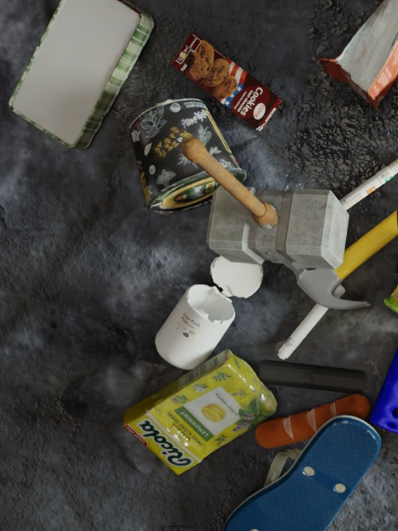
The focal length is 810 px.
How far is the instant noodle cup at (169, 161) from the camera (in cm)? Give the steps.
Opposite edges: (150, 107), (203, 203)
True size ≈ 14.2 cm
Size in the image = √((203 − 150)² + (203 − 107)²) = 110 px
Distance = focal length × true size / size in the image = 810 × 14.2 / 110 = 104.6 cm
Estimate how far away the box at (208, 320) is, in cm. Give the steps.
Opposite edges: (246, 263), (171, 365)
True size ≈ 17.2 cm
Size in the image = √((246 − 171)² + (365 − 263)²) = 127 px
Distance = focal length × true size / size in the image = 810 × 17.2 / 127 = 109.7 cm
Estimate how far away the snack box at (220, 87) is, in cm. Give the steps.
Opposite edges: (181, 47), (271, 116)
True size ≈ 15.0 cm
Size in the image = √((271 − 181)² + (116 − 47)²) = 113 px
Distance = focal length × true size / size in the image = 810 × 15.0 / 113 = 107.5 cm
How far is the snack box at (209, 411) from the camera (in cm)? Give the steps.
Opposite edges: (145, 446), (255, 373)
True size ≈ 18.1 cm
Size in the image = √((255 − 145)² + (446 − 373)²) = 132 px
Distance = focal length × true size / size in the image = 810 × 18.1 / 132 = 111.1 cm
